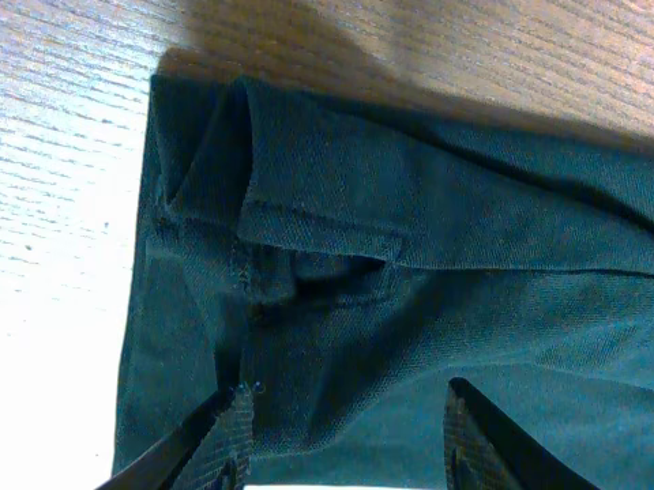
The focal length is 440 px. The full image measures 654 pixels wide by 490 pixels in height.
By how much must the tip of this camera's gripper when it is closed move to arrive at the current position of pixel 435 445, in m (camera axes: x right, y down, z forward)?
(0.051, 0.063, 0.116)

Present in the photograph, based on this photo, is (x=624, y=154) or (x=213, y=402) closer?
(x=213, y=402)

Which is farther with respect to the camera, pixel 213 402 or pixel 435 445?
pixel 435 445

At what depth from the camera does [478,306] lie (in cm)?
15.4

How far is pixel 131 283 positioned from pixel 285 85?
0.083 m

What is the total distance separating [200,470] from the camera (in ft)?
0.218

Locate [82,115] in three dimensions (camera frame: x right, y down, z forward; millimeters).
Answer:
(-67, -36, 122)

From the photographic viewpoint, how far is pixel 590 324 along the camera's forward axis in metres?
0.158

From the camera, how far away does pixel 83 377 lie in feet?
0.547

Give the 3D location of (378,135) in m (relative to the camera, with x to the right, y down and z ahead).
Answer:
(0.014, -0.031, 0.124)

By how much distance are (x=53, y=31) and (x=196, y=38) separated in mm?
35

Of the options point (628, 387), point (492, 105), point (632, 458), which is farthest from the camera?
point (632, 458)

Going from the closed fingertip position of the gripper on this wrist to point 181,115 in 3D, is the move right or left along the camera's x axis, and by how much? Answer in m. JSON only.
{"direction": "left", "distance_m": 0.039}

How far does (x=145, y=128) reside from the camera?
0.414 ft

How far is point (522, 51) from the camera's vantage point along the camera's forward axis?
0.422ft

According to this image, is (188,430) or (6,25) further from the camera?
(6,25)

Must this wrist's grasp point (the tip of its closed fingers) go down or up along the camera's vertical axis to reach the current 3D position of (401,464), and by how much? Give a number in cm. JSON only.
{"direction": "down", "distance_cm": 7.3}

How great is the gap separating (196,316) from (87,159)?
6.0cm

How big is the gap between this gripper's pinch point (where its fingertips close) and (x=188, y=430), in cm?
3.5

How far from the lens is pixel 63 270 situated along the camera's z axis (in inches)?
5.69

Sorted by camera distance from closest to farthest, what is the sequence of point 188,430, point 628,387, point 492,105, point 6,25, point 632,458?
point 188,430
point 6,25
point 492,105
point 628,387
point 632,458

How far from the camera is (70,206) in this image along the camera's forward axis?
0.134 m

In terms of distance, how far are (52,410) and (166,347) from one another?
0.059 m

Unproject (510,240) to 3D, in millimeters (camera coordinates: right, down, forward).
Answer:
(60, -2, 144)

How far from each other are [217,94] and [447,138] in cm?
6.8

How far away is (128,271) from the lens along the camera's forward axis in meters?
0.148

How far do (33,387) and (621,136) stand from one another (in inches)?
9.00
